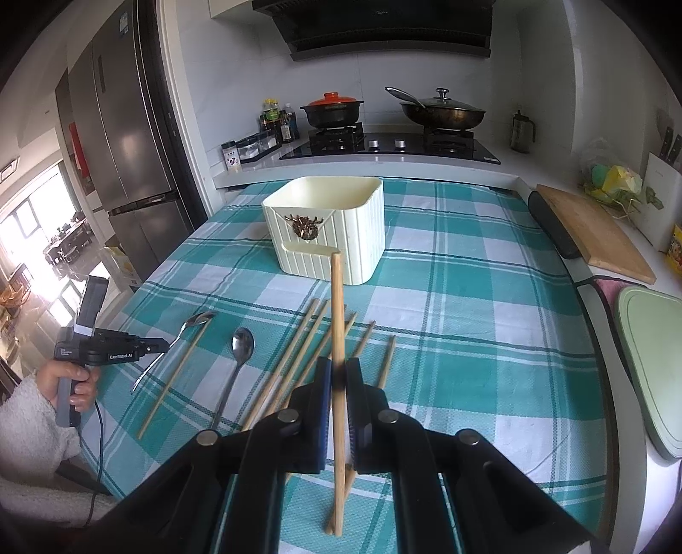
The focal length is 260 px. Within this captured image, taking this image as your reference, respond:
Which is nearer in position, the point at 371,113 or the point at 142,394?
the point at 142,394

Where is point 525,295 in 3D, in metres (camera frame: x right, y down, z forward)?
(0.294, 0.001, 0.330)

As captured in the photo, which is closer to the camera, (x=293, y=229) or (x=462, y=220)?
(x=293, y=229)

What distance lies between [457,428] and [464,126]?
918mm

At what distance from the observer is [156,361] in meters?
0.329

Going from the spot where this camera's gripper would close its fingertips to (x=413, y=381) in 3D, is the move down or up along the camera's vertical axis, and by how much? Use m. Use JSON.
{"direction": "down", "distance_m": 0.060}

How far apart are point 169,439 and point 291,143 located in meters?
1.214

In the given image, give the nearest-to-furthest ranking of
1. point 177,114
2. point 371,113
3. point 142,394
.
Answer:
point 142,394
point 177,114
point 371,113

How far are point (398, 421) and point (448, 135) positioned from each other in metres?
0.978

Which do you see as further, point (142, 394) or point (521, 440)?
point (142, 394)

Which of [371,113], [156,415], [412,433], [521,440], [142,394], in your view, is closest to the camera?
[412,433]

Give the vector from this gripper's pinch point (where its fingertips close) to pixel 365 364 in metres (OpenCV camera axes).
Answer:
(0.033, 0.045, 0.168)

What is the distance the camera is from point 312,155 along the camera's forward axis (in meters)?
0.828

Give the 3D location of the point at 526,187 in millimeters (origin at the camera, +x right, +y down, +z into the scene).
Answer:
(500, -282, 512)

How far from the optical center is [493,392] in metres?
0.239

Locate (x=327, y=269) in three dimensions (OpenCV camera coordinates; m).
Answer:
(-0.014, -0.038, 0.393)

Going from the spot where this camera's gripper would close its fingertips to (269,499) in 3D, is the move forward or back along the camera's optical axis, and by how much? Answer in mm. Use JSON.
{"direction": "back", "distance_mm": 88}

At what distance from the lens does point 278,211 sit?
35.1 centimetres

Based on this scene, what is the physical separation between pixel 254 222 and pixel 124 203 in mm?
1077

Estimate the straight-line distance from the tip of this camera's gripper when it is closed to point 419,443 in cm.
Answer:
7.4

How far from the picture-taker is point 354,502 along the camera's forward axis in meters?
0.184

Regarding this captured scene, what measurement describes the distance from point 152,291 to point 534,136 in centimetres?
141.8

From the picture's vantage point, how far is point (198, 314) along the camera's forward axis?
39.4 centimetres

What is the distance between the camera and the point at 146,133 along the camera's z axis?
684mm

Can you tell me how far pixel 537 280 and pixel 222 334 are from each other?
0.513 meters

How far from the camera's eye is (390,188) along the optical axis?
2.144 ft

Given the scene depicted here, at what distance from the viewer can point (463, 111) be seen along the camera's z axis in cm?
63.6
